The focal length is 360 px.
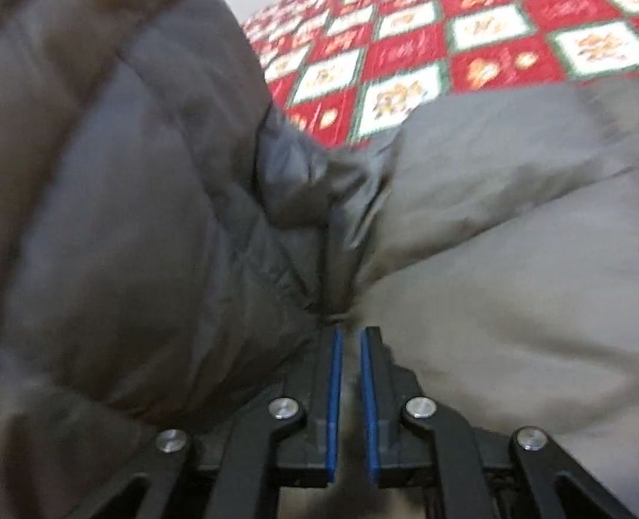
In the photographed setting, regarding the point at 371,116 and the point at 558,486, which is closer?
the point at 558,486

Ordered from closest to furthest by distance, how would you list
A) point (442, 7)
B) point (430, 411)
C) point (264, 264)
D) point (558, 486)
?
point (558, 486), point (430, 411), point (264, 264), point (442, 7)

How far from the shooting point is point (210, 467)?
0.061 m

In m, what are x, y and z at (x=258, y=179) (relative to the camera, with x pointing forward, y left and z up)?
(0.132, 0.023, 0.030)

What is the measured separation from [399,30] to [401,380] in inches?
17.61

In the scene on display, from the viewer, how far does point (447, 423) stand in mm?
67

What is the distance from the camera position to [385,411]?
7.5cm

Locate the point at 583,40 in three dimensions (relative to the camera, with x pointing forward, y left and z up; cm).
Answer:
(21.2, -22.8, 19.3)

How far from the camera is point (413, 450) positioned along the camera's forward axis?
0.213 ft

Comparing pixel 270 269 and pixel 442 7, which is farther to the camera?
pixel 442 7

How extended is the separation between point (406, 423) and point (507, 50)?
328 mm

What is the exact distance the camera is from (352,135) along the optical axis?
30.4 centimetres

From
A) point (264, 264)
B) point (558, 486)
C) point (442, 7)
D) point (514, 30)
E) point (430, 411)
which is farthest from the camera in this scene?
point (442, 7)

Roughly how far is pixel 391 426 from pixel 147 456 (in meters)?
0.051

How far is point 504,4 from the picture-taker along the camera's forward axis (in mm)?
306

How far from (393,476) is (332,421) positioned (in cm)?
1.8

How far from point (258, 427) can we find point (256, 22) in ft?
4.133

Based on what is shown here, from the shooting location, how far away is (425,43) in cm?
33.6

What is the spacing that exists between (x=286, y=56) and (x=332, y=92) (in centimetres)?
24.4

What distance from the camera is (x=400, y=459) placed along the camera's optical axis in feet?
0.206

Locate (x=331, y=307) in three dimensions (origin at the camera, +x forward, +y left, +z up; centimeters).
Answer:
(13.6, -0.4, -1.8)

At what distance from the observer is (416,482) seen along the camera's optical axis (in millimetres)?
62

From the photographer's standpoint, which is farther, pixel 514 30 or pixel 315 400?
pixel 514 30
